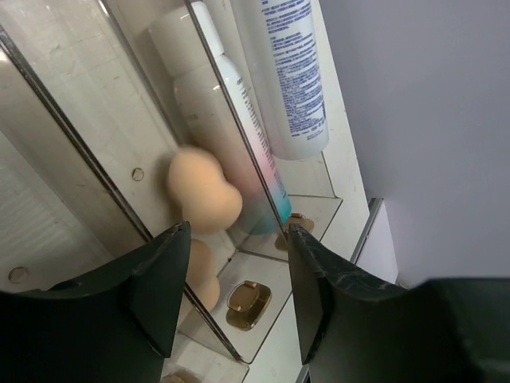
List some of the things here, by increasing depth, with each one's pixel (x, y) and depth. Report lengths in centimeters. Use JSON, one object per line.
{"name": "white spray can", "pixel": [278, 41], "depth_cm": 17.0}
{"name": "beige makeup sponge", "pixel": [197, 181], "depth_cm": 18.8}
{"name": "beige makeup sponge", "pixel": [202, 268], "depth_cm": 19.4}
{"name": "beige makeup sponge", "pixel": [209, 294], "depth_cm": 20.2}

